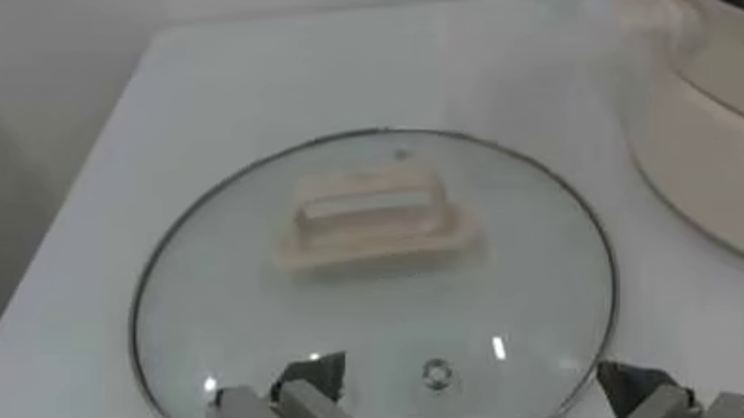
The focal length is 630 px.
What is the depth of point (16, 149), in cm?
65.6
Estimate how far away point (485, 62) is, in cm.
55.4
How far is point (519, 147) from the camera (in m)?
0.457
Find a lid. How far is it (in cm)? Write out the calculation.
Position in the image: (401, 249)
Endpoints: (137, 297), (613, 266)
Size in the image = √((613 − 137)² + (297 − 266)²) = 477 px
Actual size ≈ 27.1 cm
Depth = focal length × actual size ÷ size in the image = 630 × 27.1 ÷ 477 = 35.8 cm
